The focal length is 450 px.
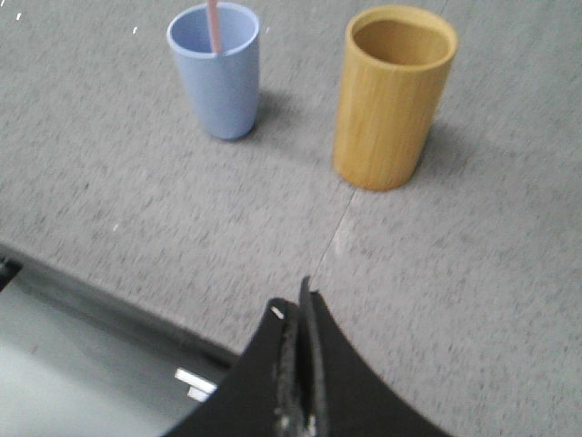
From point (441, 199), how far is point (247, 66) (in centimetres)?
20.9

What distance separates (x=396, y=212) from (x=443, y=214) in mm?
41

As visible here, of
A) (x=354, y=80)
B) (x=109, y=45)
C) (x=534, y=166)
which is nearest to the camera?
(x=354, y=80)

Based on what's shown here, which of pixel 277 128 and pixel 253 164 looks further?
pixel 277 128

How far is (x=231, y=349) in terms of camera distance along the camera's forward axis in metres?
0.328

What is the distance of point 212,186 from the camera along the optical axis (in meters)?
0.421

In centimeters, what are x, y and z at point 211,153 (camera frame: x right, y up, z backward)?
(-7.7, 5.4, -44.7)

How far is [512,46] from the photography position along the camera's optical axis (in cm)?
54.5

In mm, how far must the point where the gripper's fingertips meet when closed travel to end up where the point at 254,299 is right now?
239

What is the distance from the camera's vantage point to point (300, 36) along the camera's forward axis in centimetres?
56.7

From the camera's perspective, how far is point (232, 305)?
0.348 metres

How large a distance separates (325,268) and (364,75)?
0.153m

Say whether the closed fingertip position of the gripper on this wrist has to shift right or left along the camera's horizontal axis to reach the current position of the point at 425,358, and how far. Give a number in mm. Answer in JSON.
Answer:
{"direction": "right", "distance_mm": 94}

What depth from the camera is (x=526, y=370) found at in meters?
0.314

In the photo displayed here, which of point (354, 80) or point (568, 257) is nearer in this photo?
point (354, 80)

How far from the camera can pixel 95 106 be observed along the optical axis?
19.41 inches

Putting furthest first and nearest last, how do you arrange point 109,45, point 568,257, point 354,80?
point 109,45 > point 568,257 > point 354,80

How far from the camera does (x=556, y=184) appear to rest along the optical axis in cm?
41.6

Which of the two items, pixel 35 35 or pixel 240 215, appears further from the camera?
pixel 35 35

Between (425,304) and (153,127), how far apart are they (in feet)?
1.049

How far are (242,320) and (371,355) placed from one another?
9.8cm

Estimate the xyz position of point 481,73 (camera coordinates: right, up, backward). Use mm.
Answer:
(221, 154, -517)

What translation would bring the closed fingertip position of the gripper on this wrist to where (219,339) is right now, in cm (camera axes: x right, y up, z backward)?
(-5.4, -6.5, -21.6)

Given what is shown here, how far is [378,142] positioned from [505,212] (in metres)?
0.135

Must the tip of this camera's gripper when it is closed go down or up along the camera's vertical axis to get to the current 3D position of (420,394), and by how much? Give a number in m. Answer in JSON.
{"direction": "down", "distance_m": 0.094}

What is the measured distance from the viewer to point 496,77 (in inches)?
20.15

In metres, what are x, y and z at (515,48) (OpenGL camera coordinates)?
(0.273, 0.191, -0.543)
